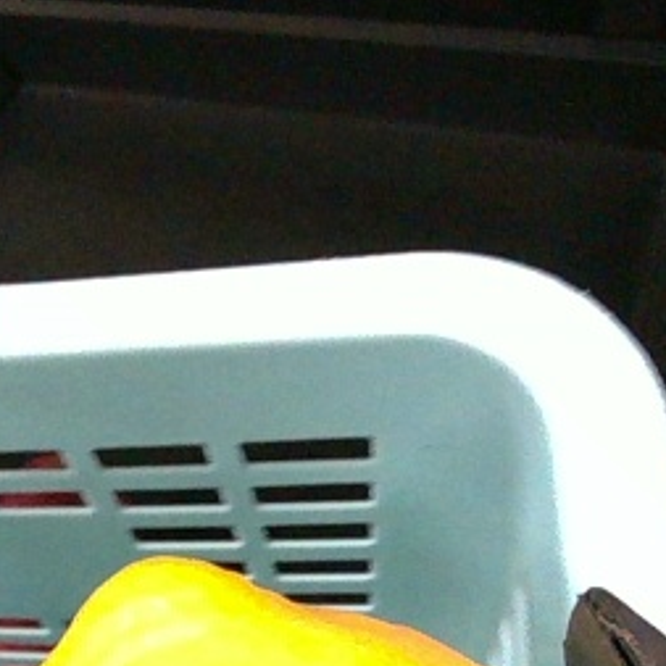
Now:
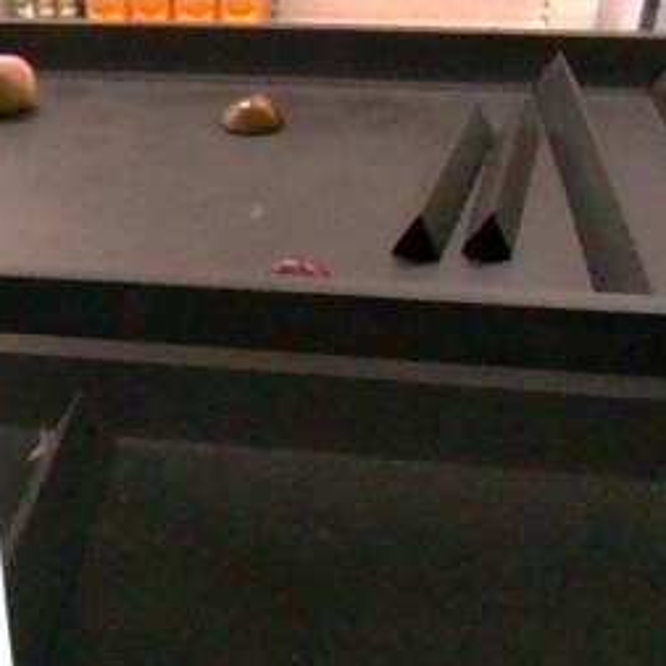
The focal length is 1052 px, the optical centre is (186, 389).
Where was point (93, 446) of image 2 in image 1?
hidden
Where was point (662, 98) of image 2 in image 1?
out of view
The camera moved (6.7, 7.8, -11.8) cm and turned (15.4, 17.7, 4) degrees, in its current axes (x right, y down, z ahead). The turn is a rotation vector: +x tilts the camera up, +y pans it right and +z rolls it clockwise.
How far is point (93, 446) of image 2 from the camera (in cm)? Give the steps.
In image 1: hidden, so can't triangulate
Estimated depth ~ 77.6 cm
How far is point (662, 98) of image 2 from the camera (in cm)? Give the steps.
In image 1: out of view, so can't triangulate
Estimated depth ~ 140.9 cm
